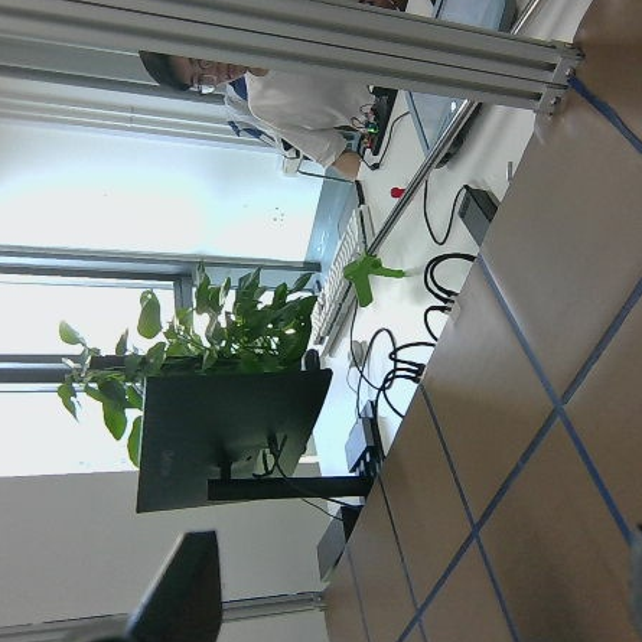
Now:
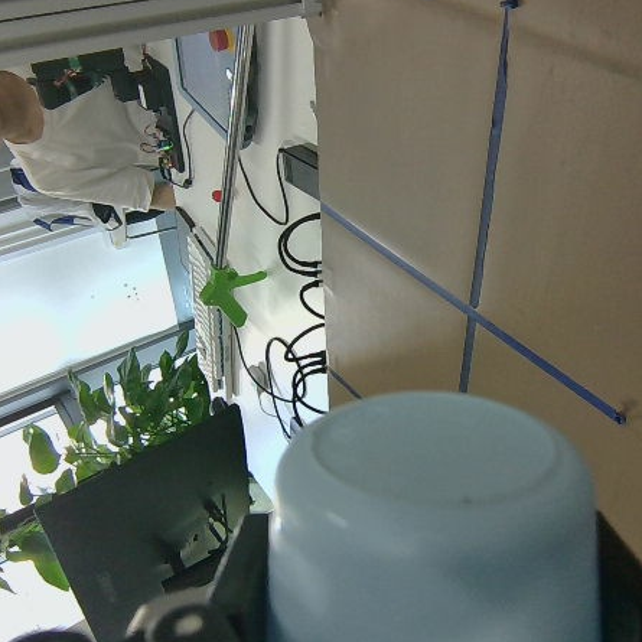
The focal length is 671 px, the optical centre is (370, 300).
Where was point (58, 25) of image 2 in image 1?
[349, 60]
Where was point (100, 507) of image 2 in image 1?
[192, 399]
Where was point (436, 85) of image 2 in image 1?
[614, 220]
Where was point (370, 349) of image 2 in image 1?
[461, 387]
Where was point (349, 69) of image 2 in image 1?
[552, 168]
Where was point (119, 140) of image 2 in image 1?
[334, 101]
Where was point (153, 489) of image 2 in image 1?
[237, 405]
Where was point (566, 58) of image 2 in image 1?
out of view
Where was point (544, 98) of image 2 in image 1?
out of view
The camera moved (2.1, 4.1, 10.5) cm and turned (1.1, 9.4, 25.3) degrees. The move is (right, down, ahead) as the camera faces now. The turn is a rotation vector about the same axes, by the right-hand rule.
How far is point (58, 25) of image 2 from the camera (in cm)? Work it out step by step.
In image 1: (349, 60)
Lens distortion: small
Corrected for the turn = (349, 60) rotated by (-1.1, -9.4, -25.3) degrees = (140, 124)
Disparity in y = 124 - 25 = 99 px
Pixels from centre = 124 - 300 = -176 px
Depth = (focal length * move down - pixels from centre * move ahead) / disparity = (671 * 4.1 - (-176) * 10.5) / 99 = (2751.1 - (-1848)) / 99 = 4599.1 / 99 = 46.5 cm
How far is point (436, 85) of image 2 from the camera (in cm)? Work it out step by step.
In image 1: (614, 220)
Lens distortion: small
Corrected for the turn = (614, 220) rotated by (-1.1, -9.4, -25.3) degrees = (447, 166)
Disparity in y = 166 - 85 = 81 px
Pixels from centre = 166 - 300 = -134 px
Depth = (focal length * move down - pixels from centre * move ahead) / disparity = (671 * 4.1 - (-134) * 10.5) / 81 = (2751.1 - (-1407)) / 81 = 4158.1 / 81 = 51.3 cm
